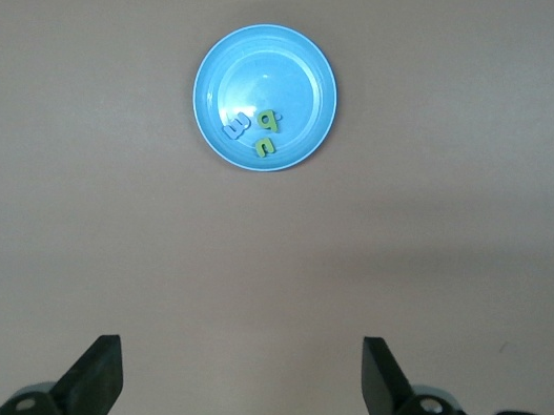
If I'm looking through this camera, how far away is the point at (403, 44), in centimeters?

57.1 cm

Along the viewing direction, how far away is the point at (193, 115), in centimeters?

59.3 cm

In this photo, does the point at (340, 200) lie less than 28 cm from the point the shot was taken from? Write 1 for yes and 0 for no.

0

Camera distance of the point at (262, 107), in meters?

0.583 m

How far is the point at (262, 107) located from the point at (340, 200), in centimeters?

17.6 cm

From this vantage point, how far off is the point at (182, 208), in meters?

0.612 m

